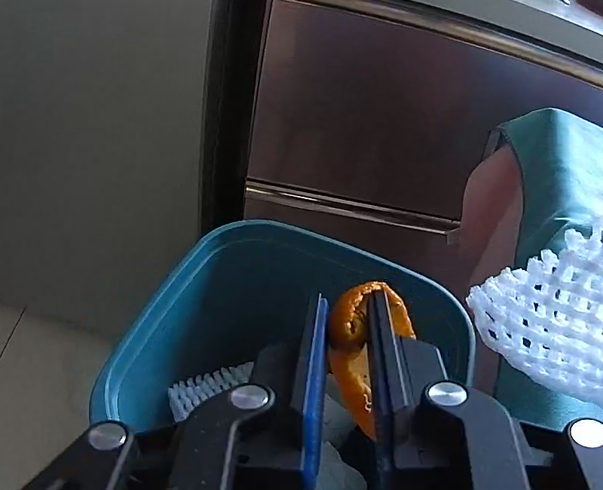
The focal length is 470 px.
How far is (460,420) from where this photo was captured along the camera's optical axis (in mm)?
74

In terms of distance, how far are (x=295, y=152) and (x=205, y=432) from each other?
0.61 meters

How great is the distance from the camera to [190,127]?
0.54 metres

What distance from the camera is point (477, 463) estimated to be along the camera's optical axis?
0.211 ft

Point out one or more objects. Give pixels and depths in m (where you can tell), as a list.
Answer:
- grey fridge [40,1]: 0.431 m
- open blue trash bin [206,303]: 0.317 m
- orange peel [358,357]

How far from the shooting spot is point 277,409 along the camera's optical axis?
0.282 feet

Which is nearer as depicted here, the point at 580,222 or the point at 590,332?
the point at 590,332

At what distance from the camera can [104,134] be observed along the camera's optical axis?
556 mm

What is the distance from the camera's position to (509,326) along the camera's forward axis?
14.8 cm

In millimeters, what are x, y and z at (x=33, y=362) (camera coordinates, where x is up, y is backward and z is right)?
(-261, -845, -566)

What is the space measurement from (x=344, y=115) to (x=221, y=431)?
0.58 meters

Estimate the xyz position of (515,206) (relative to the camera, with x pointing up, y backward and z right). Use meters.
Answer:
(0.037, -0.450, 0.224)

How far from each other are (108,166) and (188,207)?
127mm

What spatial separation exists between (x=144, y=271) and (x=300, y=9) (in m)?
0.47

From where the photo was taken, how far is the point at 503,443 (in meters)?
0.07

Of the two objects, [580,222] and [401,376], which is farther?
[580,222]

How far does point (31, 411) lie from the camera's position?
0.77m
